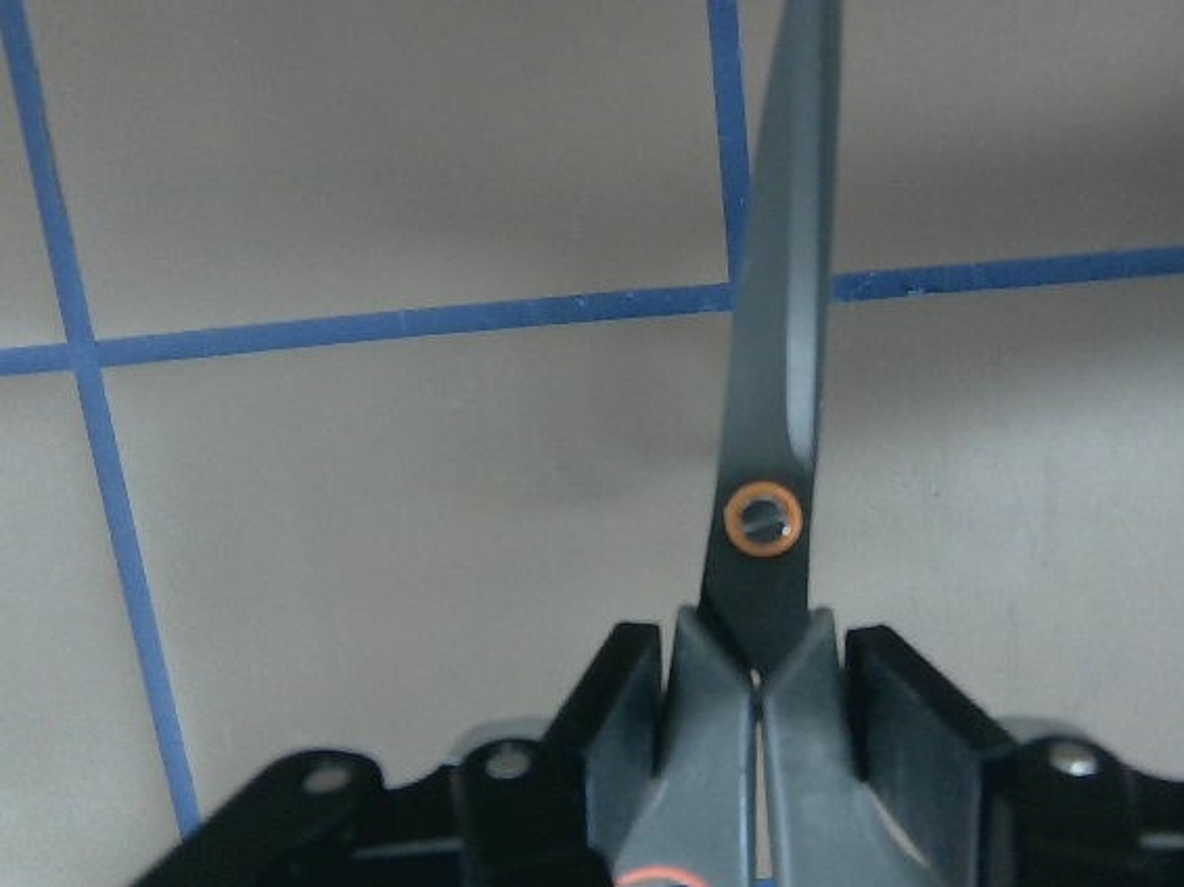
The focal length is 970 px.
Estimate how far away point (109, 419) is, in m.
0.36
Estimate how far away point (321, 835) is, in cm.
9.2
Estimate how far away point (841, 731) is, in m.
0.13
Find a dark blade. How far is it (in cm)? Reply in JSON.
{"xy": [756, 599], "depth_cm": 13.8}
